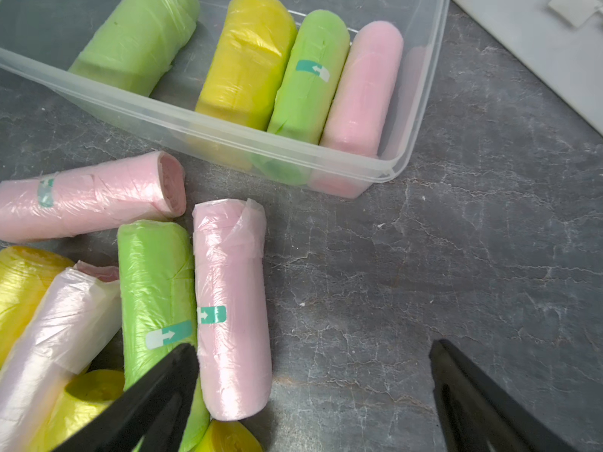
<question>Tell which is farther away: pixel (x=179, y=93) or pixel (x=348, y=417).</question>
<answer>pixel (x=179, y=93)</answer>
<question>Q: distance between pixel (x=258, y=44) and pixel (x=179, y=93)?</question>
<answer>0.103 m</answer>
<question>What's the depth of pixel (x=354, y=339) in this frame?</question>
<answer>0.212 m</answer>
